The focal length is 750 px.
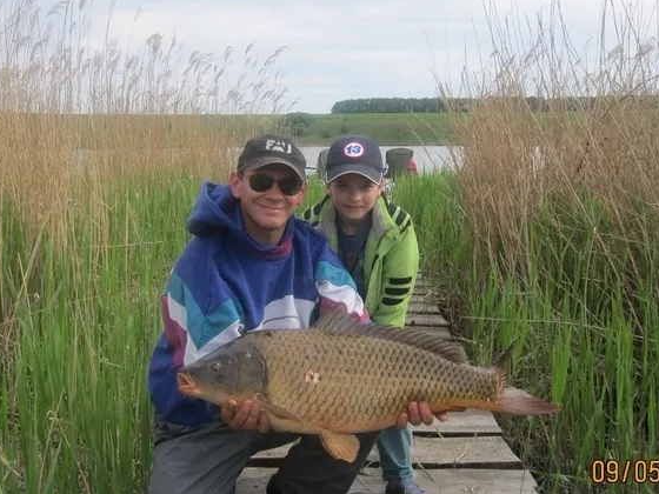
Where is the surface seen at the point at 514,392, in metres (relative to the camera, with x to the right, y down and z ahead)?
(0.47, 0.37, 1.94)

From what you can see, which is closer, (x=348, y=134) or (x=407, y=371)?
(x=407, y=371)

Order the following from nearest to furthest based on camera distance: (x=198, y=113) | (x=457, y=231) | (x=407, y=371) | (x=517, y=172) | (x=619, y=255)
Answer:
(x=407, y=371)
(x=619, y=255)
(x=517, y=172)
(x=457, y=231)
(x=198, y=113)

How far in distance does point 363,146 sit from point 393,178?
843 centimetres

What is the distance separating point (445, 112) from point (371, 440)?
3649mm

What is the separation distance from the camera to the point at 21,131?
3.61 m

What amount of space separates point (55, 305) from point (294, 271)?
103cm

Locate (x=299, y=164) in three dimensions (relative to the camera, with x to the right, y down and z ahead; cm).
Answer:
(-9, -25, 225)

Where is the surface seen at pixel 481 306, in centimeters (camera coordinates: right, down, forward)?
(80, 31, 399)

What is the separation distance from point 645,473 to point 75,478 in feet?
5.36

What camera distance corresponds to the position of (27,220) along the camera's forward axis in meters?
3.37

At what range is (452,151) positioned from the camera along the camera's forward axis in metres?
5.35

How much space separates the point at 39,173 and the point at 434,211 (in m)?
3.49

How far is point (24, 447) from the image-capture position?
1967 mm

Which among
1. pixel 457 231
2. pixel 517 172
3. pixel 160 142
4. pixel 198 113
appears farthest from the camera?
pixel 198 113

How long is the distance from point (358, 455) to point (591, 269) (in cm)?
184

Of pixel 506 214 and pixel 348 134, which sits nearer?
pixel 348 134

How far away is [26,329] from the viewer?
7.64 feet

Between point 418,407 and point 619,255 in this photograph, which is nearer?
point 418,407

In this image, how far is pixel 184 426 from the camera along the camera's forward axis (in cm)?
224

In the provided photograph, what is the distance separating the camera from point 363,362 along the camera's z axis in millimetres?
1899

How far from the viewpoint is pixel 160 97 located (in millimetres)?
8066

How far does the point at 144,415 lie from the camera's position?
7.86 feet
